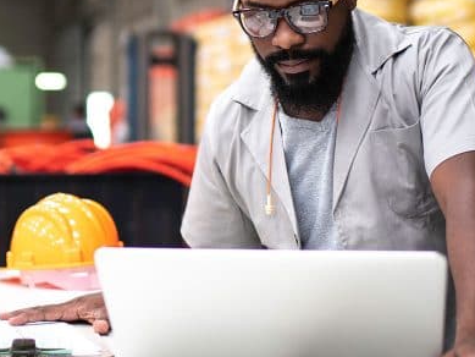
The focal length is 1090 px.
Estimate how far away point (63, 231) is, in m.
2.77
